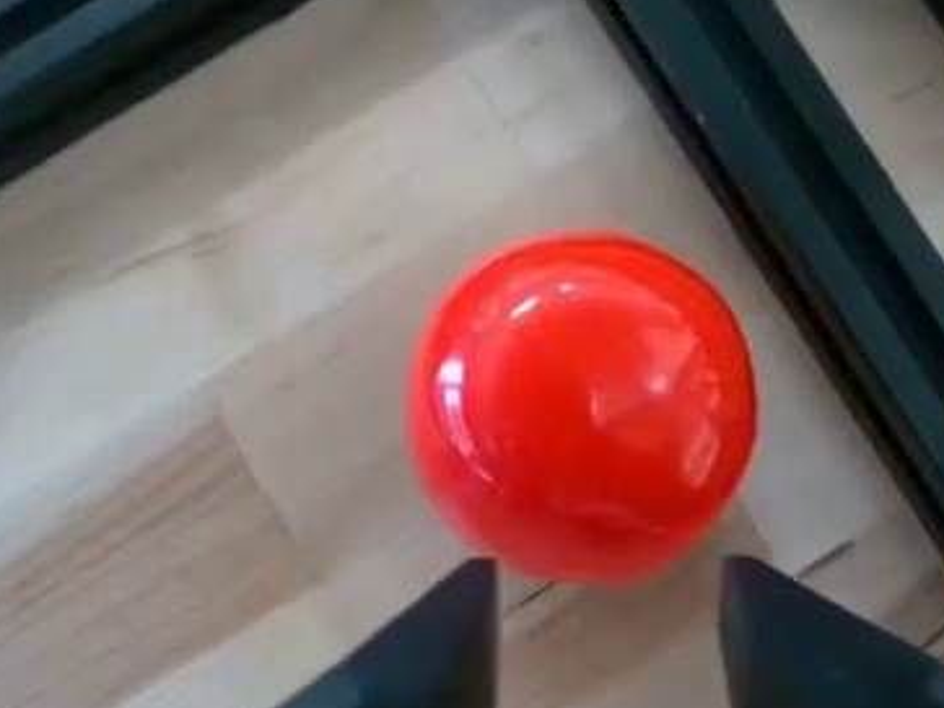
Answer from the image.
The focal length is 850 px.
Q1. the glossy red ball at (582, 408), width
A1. ~53 mm

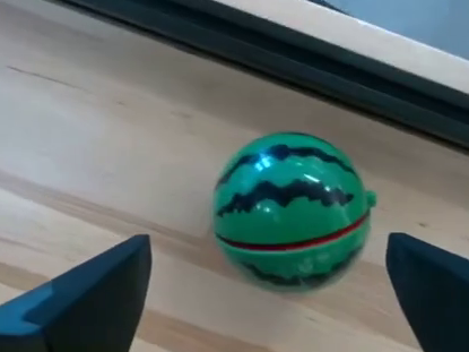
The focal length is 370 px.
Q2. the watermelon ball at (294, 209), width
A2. ~55 mm

